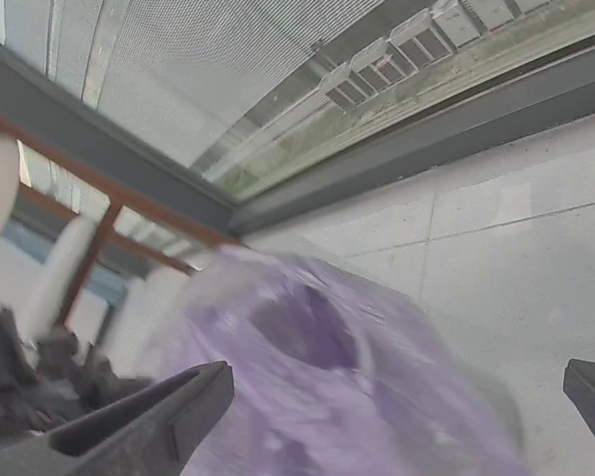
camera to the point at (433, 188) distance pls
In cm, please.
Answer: ~54.6 centimetres.
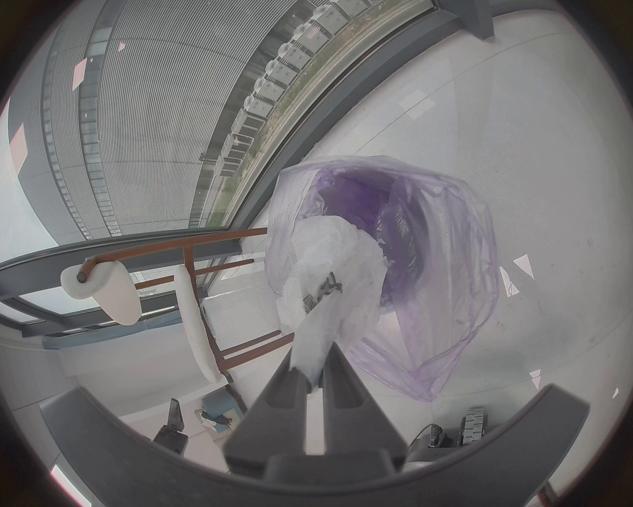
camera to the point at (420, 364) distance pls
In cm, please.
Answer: ~39.1 centimetres.
